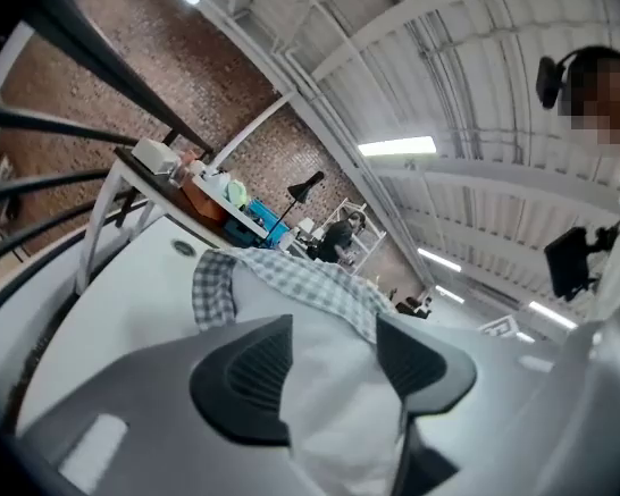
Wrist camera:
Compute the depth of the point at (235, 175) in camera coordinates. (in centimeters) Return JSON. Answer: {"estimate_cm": 251.0}
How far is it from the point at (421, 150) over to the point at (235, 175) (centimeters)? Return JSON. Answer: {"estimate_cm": 260.3}
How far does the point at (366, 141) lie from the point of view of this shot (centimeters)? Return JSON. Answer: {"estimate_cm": 272.0}
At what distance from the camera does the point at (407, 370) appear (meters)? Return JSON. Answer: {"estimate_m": 0.064}
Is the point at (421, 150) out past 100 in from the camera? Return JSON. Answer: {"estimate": false}
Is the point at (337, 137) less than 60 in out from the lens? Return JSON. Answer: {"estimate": false}
